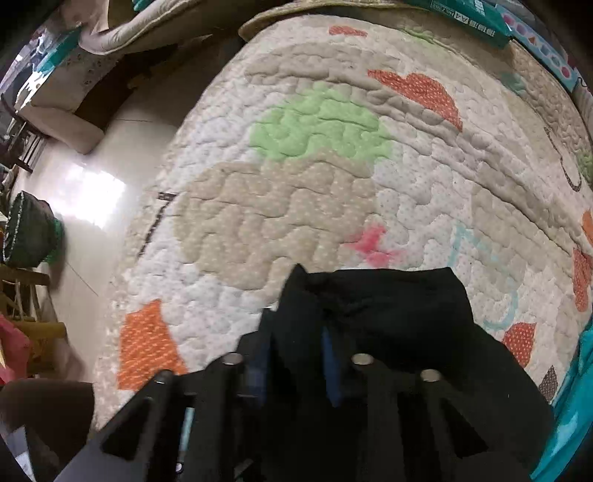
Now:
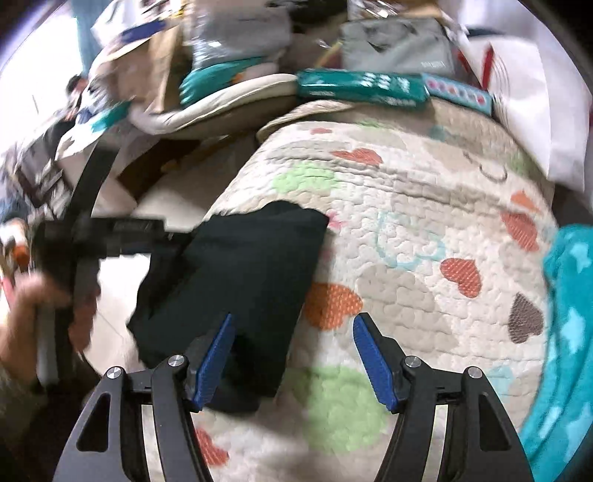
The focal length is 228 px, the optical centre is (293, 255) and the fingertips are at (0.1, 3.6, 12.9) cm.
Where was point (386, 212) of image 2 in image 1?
[463, 229]
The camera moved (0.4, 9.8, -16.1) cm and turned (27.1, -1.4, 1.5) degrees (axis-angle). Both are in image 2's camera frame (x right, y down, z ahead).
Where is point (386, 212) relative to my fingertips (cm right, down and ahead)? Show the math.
Same point in image 1: (463, 229)
Lens distortion: noticeable, but triangulation still works here
With the camera's turn undone = (463, 229) rotated by (-27.1, 1.4, -1.5) degrees = (483, 336)
Shift in y = 336 - 212 = 124 px
Pixels from centre = 336 - 255 = 81 px
Depth = (focal length · move down - pixels from centre · move ahead) / shift = (228 · 9.8 - 81 · (-16.1)) / 124 = (2234.4 - (-1304.1)) / 124 = 3538.5 / 124 = 28.5 cm
Right of the camera ≈ 12.5 cm
Down from the camera ≈ -5.7 cm
From the fingertips = (right, down, depth) - fingertips = (12.5, -5.7, 28.5) - (0.1, 3.6, 12.9) = (12.4, -9.3, 15.6) cm
Is that point where the fingertips would close? no
